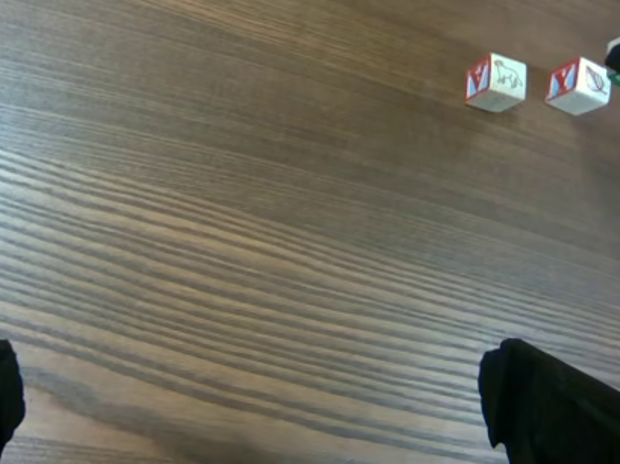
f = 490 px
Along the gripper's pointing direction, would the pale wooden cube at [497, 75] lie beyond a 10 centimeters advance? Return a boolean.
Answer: True
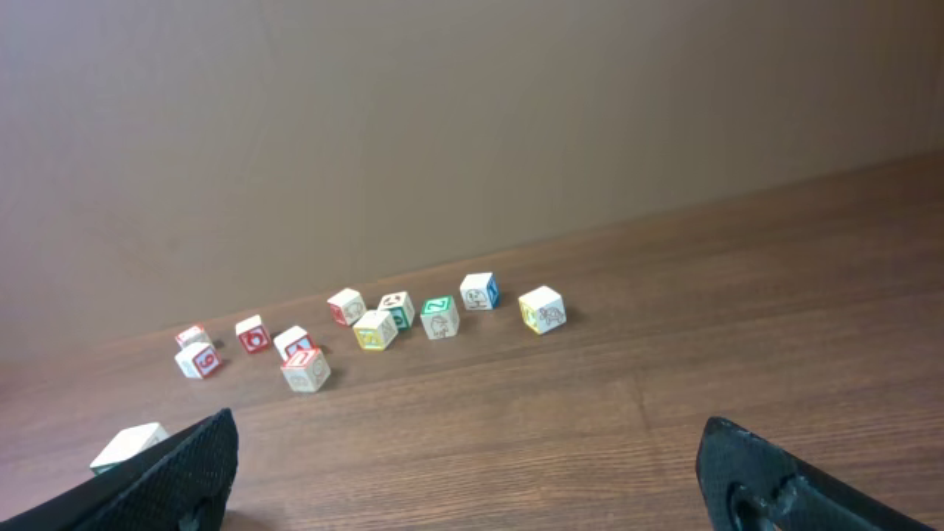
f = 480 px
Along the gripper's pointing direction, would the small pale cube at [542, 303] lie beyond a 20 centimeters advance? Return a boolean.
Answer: True
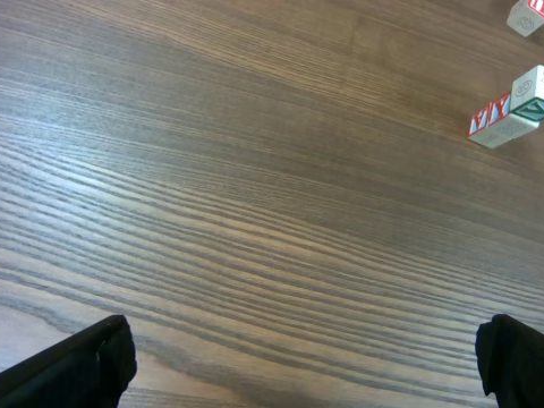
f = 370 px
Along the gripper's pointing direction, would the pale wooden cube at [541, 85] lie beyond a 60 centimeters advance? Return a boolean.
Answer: False
